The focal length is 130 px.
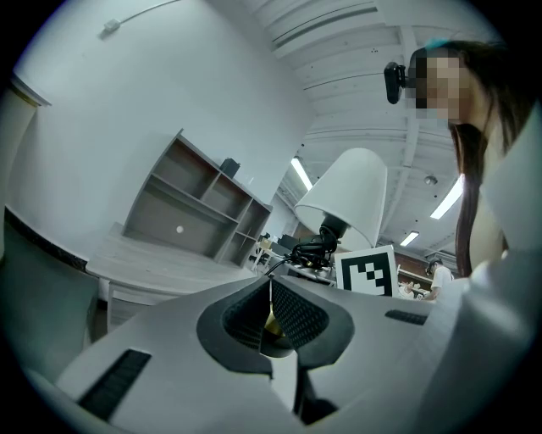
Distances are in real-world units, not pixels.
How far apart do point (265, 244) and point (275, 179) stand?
2487mm

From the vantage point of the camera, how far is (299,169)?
230.2cm

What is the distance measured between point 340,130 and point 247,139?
5.199ft

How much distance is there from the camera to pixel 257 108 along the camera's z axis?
0.87 m

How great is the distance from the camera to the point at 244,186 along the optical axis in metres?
1.00

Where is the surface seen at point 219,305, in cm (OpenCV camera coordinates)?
(-2.9, 5.1, 6.1)

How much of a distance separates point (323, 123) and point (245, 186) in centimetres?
168.6

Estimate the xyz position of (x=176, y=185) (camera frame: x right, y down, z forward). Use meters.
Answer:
(-0.545, -0.178, 0.634)

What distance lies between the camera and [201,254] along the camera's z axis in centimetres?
83.3

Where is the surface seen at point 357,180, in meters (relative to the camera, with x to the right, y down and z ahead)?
(0.131, -0.054, 0.167)

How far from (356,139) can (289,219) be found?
4.20 m

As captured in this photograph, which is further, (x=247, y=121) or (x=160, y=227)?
(x=247, y=121)

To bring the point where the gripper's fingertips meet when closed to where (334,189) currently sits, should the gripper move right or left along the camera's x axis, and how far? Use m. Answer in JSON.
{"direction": "right", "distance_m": 0.084}

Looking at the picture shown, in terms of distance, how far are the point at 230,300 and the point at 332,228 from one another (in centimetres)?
18.7

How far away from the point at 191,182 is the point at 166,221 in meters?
0.28

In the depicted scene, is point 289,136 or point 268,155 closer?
point 268,155

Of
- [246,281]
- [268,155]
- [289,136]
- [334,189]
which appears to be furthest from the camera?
[289,136]

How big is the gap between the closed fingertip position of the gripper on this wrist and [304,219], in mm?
168

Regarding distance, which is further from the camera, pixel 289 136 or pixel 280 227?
pixel 280 227

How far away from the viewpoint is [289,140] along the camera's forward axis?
1248mm

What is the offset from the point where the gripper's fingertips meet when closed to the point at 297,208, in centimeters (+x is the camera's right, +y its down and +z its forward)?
(4.3, -6.7, 12.8)

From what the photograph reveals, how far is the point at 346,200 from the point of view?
158 millimetres

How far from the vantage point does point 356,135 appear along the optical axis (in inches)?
59.51

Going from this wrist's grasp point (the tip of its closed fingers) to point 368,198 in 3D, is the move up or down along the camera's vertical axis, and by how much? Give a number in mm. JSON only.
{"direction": "up", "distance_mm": 78}

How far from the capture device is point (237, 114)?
0.78 meters

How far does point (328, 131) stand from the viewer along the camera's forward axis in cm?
173.7

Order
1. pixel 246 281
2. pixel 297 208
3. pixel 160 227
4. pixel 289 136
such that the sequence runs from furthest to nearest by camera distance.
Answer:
pixel 289 136 > pixel 160 227 > pixel 297 208 > pixel 246 281
